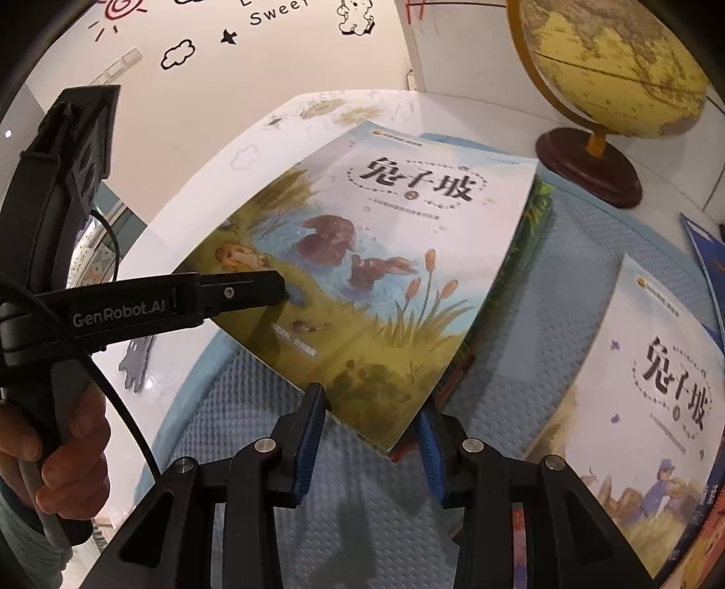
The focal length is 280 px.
Question: what depth is the pale blue mat at (x=254, y=408) at
Report lengths in inches. Roughly is fine.
Answer: 7

Question: Determine whether the point at (x=256, y=213) is located at a distance greater than 3.6 in from the camera.
Answer: yes

Question: The point at (x=378, y=418) — depth? Report lengths in inches. Roughly is fine.
Answer: 4

Question: How distant is the pale blue mat at (x=254, y=408) from the point at (x=256, y=213)? Report lengths in inches. Roughly is fine.
Answer: 5

Question: In this image, which is closer: the point at (x=476, y=491) or the point at (x=489, y=312)?
Answer: point at (x=476, y=491)

Question: Is distance camera to the point at (x=566, y=425) smaller than 3 in?
Answer: no

